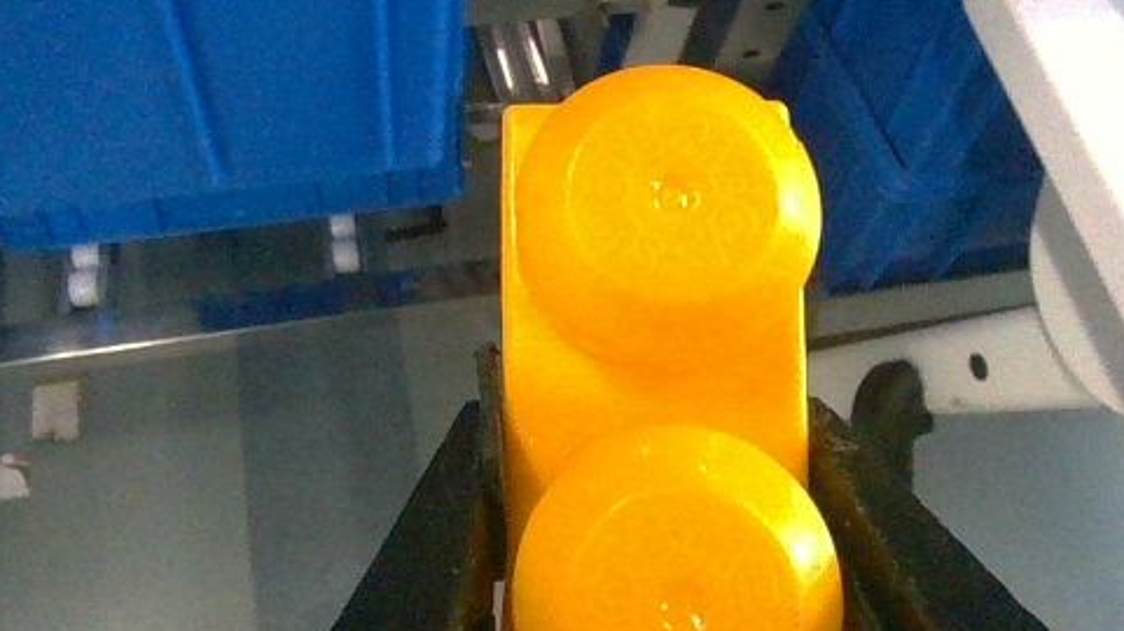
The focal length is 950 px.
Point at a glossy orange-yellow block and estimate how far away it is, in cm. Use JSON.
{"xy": [674, 604], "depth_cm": 7.4}
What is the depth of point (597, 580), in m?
0.074
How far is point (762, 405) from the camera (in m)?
0.086
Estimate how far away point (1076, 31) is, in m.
0.414
